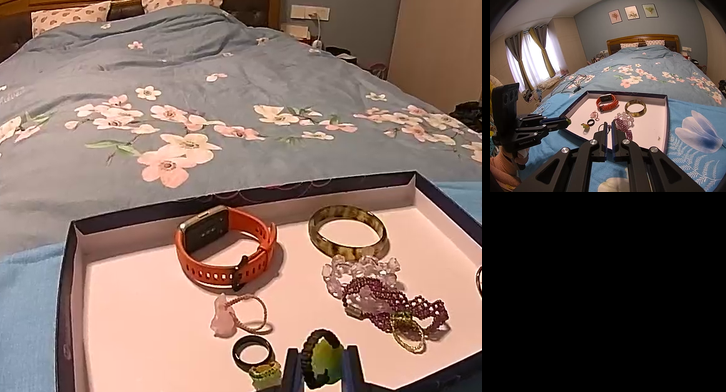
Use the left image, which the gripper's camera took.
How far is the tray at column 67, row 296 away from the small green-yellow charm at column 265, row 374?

12.5 cm

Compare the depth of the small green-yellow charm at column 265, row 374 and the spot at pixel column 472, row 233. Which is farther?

the spot at pixel column 472, row 233

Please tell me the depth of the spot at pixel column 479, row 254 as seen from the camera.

25.8 cm

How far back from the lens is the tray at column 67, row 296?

20.9 cm

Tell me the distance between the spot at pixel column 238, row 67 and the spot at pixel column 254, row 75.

9.9 cm

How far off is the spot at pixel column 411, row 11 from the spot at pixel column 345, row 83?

162.0 cm

